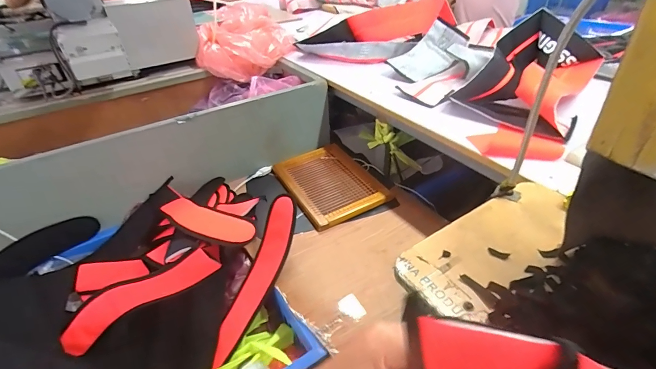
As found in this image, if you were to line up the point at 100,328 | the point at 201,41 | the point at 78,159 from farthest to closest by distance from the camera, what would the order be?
the point at 201,41 → the point at 78,159 → the point at 100,328

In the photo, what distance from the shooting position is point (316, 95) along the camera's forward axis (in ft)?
3.374

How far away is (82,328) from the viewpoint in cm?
68.9

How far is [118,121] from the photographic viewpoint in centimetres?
111.4

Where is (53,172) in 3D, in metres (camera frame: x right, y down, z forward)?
(-0.644, -0.027, 0.789)

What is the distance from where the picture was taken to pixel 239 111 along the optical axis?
94.9 cm

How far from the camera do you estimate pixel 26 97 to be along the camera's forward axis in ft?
3.451

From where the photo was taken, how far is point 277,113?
3.297ft

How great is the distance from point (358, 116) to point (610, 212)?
1.156m

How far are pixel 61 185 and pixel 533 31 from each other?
1.351 meters

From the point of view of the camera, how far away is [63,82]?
1069 millimetres

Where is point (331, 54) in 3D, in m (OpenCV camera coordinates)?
(0.011, -0.442, 1.149)

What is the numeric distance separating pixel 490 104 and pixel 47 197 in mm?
1091

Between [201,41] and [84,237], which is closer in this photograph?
[84,237]

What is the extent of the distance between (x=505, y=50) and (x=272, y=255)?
2.861ft

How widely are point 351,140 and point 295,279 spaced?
649 millimetres

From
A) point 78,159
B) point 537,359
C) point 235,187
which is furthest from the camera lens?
point 235,187

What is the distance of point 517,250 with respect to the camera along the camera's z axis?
0.487 meters

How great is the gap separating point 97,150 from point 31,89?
49.6cm

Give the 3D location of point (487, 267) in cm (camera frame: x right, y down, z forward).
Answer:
(22.4, 11.6, 47.2)

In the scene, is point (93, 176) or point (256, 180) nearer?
point (93, 176)

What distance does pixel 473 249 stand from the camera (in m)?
0.491

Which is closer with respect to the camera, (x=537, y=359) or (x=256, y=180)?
(x=537, y=359)
